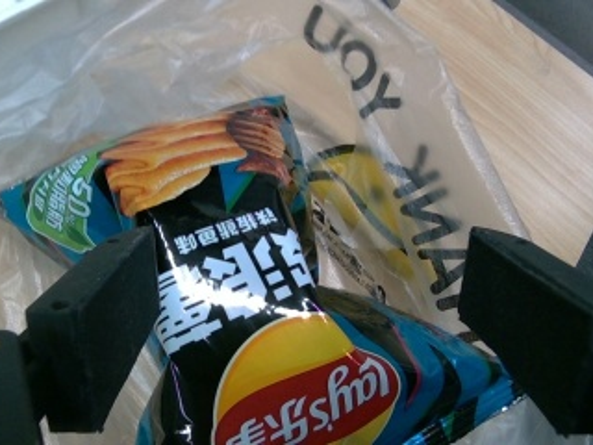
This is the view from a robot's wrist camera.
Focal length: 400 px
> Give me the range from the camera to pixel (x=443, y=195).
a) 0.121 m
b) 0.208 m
b
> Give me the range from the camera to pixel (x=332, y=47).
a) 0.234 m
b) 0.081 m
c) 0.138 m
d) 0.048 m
a
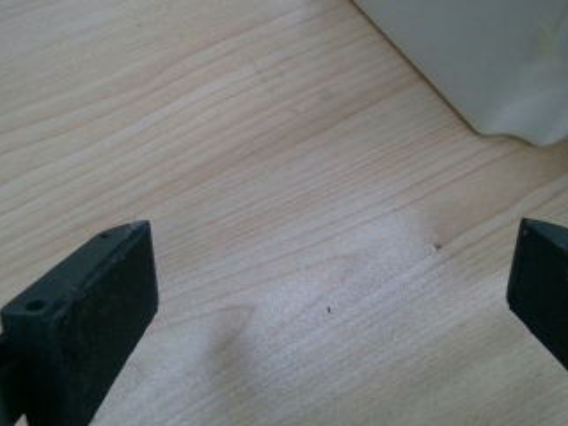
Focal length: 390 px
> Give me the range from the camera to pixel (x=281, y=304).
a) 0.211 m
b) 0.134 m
b
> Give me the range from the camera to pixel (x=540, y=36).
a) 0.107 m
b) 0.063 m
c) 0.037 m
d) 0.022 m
a
